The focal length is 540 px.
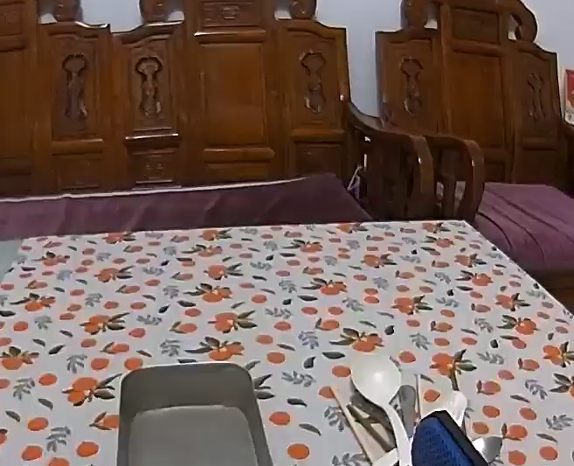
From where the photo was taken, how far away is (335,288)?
2.546ft

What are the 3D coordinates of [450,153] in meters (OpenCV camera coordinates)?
(0.393, -0.190, 1.236)

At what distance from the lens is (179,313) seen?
0.690m

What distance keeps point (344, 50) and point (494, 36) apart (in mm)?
551

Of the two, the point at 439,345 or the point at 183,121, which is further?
the point at 183,121

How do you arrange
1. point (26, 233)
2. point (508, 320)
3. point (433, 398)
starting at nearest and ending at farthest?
1. point (433, 398)
2. point (508, 320)
3. point (26, 233)

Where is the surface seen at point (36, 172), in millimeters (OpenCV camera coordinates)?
(-736, -189, 1467)

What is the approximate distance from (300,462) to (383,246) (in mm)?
519

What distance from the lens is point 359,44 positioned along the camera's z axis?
1.637 metres

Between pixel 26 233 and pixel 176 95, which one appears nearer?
pixel 26 233

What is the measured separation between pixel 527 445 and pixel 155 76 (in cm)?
137.6

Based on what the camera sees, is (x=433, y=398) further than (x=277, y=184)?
No

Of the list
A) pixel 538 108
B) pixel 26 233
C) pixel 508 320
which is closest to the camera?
pixel 508 320

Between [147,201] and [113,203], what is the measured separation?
0.093m

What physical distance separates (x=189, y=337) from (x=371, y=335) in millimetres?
228

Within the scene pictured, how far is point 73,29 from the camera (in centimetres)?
143.7

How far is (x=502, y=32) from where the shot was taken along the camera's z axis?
165.8cm

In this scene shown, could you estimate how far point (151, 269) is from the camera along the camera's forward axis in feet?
2.630

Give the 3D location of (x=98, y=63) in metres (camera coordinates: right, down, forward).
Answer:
(-0.541, -0.512, 1.468)

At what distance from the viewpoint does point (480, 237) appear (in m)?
0.987

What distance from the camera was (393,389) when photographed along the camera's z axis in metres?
0.548

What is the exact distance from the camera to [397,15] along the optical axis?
5.331 ft

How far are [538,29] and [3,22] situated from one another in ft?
5.857
